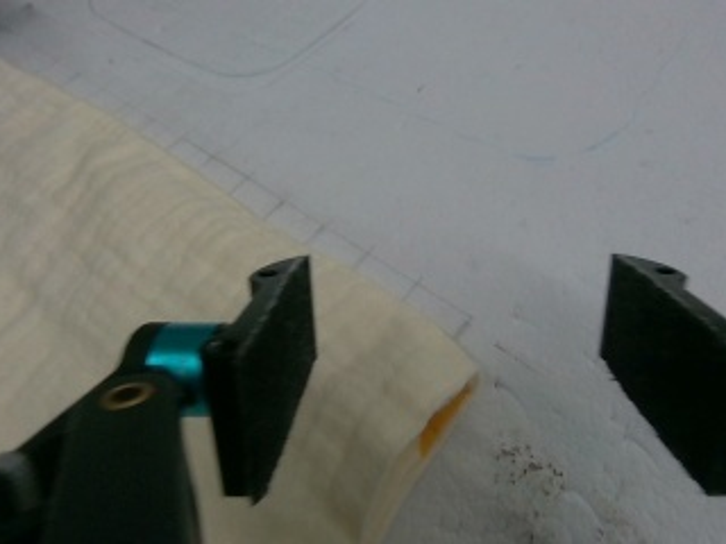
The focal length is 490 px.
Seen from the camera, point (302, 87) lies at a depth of 206mm.
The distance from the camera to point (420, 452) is 116mm.
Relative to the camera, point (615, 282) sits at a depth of 92mm.
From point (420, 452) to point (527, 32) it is 176mm.
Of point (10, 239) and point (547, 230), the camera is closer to point (547, 230).
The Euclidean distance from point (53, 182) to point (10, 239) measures 25mm.
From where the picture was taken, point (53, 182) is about 184mm away.
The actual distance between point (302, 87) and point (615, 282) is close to 157mm.
